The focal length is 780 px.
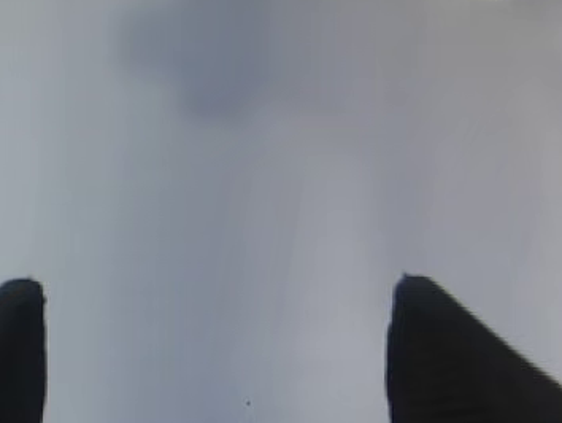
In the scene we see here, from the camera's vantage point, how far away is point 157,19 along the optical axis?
29.4cm

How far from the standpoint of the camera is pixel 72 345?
296 mm

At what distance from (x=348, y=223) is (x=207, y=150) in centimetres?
6.8

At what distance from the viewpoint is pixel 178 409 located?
0.313 m

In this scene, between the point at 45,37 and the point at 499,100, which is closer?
the point at 45,37

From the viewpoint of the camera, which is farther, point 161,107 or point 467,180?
point 467,180

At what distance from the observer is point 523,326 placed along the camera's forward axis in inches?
14.26

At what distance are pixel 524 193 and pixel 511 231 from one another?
0.058 ft

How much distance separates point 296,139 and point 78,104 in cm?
8.9

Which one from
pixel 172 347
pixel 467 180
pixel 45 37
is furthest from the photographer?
pixel 467 180

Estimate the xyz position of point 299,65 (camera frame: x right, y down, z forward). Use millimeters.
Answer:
(8, -59, 315)

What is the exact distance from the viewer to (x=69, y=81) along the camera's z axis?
285mm

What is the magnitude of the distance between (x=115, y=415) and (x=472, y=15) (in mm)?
221

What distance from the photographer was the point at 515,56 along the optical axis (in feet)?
1.143

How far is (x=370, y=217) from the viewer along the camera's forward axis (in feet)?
1.092

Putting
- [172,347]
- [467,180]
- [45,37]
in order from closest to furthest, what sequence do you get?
[45,37] < [172,347] < [467,180]

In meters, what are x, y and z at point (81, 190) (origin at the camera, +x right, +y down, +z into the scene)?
(-0.075, -0.008, 0.291)

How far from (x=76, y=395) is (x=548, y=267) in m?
0.209

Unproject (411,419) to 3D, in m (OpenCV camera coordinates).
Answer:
(0.018, 0.028, 0.114)

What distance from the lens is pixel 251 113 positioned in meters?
0.310

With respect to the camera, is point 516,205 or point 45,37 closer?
point 45,37

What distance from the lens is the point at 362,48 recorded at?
12.76 inches

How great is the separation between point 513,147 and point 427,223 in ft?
0.171
